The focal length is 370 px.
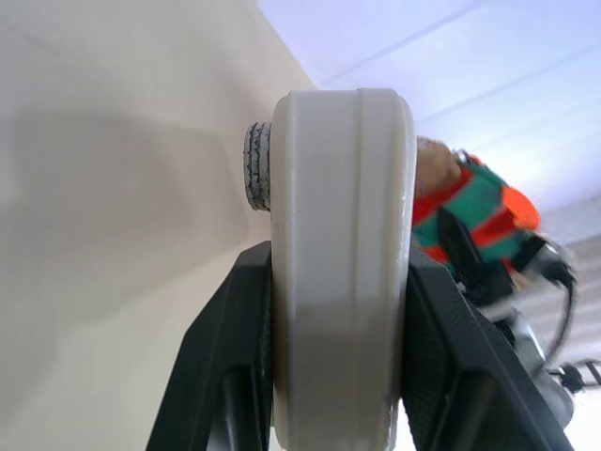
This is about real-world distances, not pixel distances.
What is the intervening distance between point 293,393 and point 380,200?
0.134 feet

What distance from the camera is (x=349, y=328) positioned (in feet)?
0.23

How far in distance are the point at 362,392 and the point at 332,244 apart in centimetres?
3.0

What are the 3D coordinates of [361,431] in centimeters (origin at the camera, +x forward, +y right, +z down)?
(7.5, 1.2, 4.2)

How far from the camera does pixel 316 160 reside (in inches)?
2.65

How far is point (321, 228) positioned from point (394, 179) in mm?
16

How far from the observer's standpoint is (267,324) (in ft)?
0.21

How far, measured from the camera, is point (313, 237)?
0.07 metres

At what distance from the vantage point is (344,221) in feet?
0.22

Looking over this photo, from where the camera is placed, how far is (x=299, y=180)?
67 mm

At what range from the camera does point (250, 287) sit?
0.07 meters

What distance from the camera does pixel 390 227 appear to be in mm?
67

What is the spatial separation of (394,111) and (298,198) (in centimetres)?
2.4

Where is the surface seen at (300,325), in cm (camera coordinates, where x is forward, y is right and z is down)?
(6.9, 0.0, 1.8)

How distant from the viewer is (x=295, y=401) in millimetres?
73

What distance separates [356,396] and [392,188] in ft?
0.13

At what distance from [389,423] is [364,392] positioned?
0.033 feet

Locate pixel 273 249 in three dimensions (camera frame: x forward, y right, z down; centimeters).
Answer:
(7.1, -0.5, 0.4)
